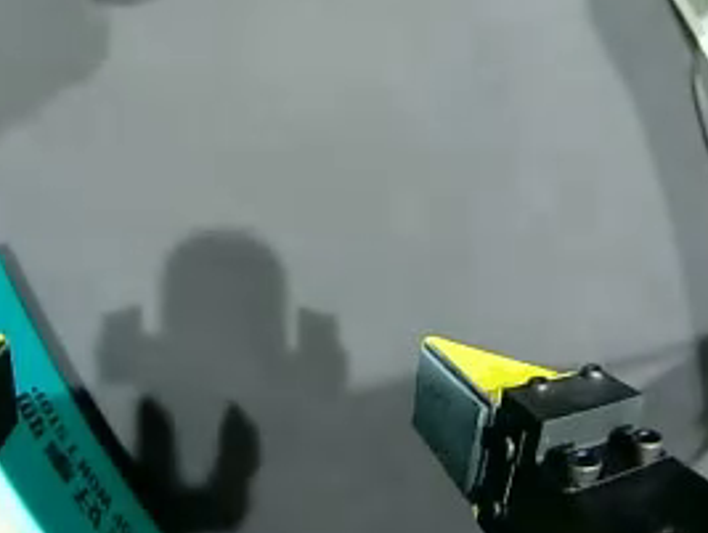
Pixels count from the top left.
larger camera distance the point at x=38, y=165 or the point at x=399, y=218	The point at x=399, y=218.
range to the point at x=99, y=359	288 mm.
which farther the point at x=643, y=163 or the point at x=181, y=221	The point at x=643, y=163.
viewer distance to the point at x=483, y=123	371 mm.
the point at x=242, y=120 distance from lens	322 mm.
